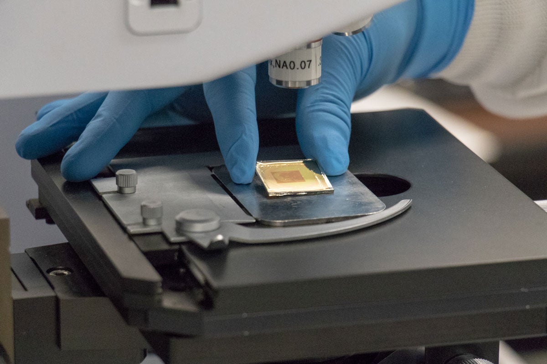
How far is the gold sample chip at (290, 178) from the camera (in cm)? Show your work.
Edge pixels: (259, 178), (326, 176)
True span ~ 2.5 cm
Apparent span = sqrt((326 - 259)**2 + (178 - 176)**2) = 67 px
Focal length ~ 1850 px
Distance = focal length * true span / apparent span = 1850 * 2.5 / 67 = 69.0 cm
